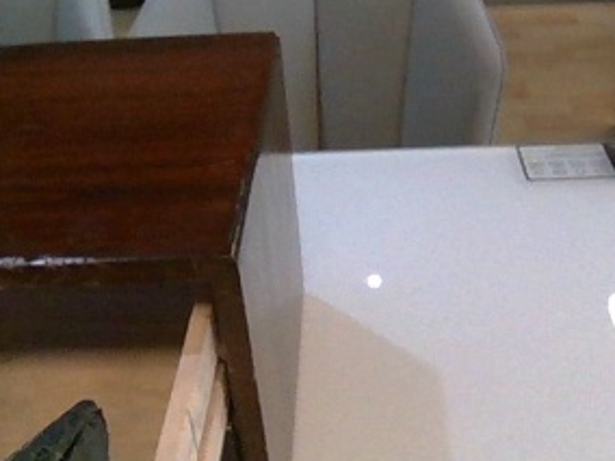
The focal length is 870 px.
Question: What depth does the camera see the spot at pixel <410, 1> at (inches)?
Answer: Measured from the camera, the spot at pixel <410, 1> is 43.1 in away.

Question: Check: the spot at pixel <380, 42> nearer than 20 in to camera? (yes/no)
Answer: No

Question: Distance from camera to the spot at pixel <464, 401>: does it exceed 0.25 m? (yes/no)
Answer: Yes

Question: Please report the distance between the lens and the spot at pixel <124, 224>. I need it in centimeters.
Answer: The estimated depth of the spot at pixel <124, 224> from the camera is 38.5 cm.

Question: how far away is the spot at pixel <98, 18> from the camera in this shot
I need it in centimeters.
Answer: The camera is separated from the spot at pixel <98, 18> by 113.4 cm.

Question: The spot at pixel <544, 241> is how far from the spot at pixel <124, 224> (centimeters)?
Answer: Measured in 3D, the distance from the spot at pixel <124, 224> to the spot at pixel <544, 241> is 47.0 cm.

